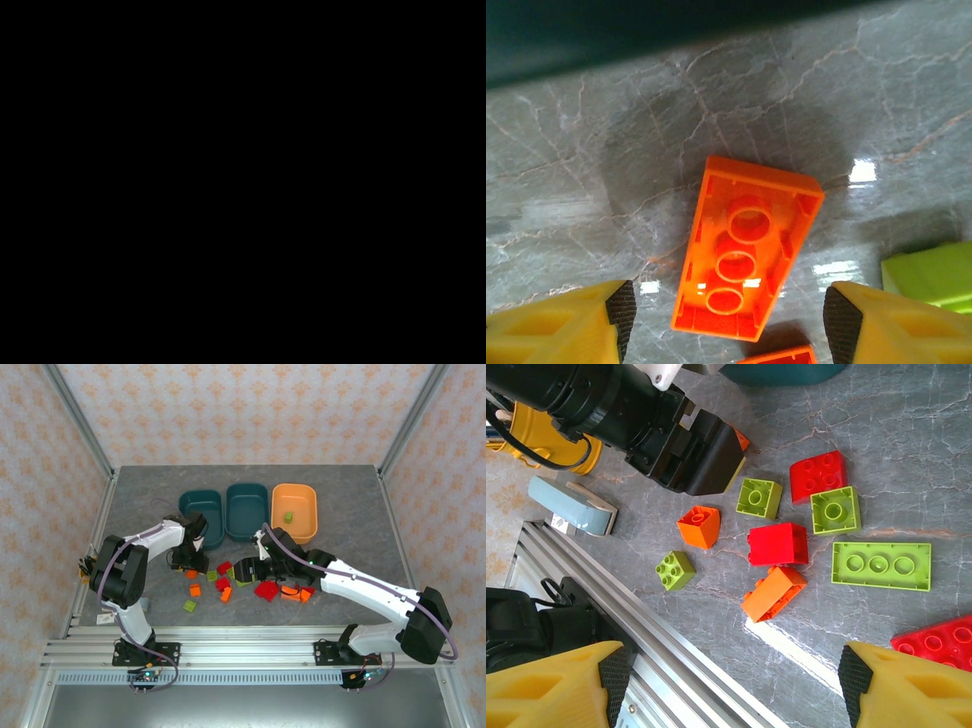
**Determine the axial distance between the fingertips and the red lego at (779,545). Report lengths in cm. Just the number.**
14.1

**Tell me which way, left or right, the TCP should go for the orange lego at (774,593).**
right

**The orange lego at (774,593): how far in front of the fingers, along the direction the hand points? Report lengths in cm. Just the number.**
12.3

**from the fingertips, is the aluminium rail at (639,629) under 50 centimeters away
Reply YES or NO.**
YES

**gripper to the red lego at (779,545): go left or go right?**
right

